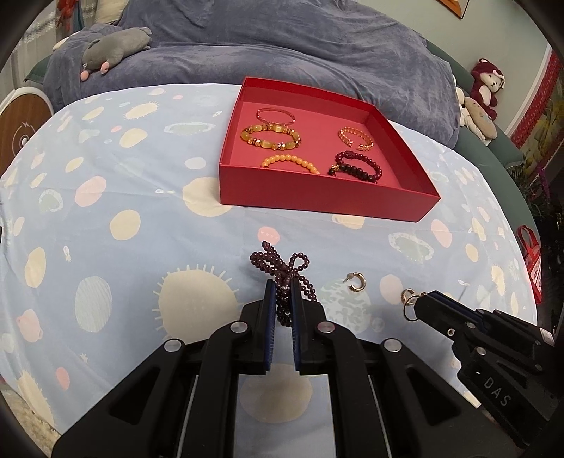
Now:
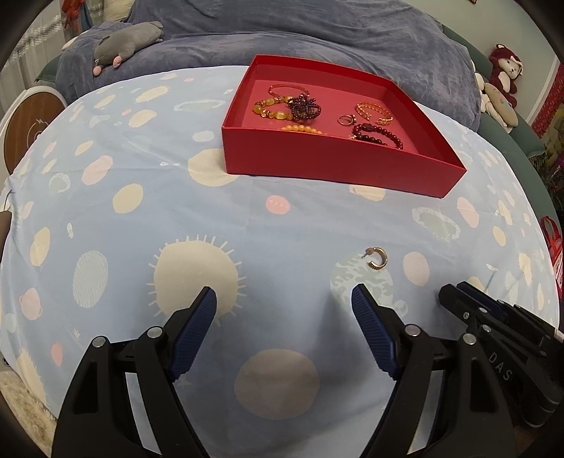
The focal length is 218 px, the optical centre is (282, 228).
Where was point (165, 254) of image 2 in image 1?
[167, 282]
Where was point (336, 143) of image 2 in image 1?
[323, 180]
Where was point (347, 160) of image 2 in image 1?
[332, 194]
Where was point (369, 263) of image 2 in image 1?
[350, 287]
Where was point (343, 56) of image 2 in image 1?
[327, 72]
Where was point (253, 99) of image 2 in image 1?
[241, 125]
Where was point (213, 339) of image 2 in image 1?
hidden
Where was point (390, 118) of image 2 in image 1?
[370, 143]
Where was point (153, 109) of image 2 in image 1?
[143, 128]
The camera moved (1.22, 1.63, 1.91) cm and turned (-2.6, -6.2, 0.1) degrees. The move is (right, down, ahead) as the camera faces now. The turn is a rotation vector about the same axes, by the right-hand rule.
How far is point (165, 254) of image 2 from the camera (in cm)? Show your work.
Match in image 1: (167, 282)
Lens distortion: too large to triangulate
Depth ≈ 13.9 cm
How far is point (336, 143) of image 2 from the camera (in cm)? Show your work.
Match in image 1: (323, 180)
Lens distortion: too large to triangulate
Depth ≈ 15.1 cm
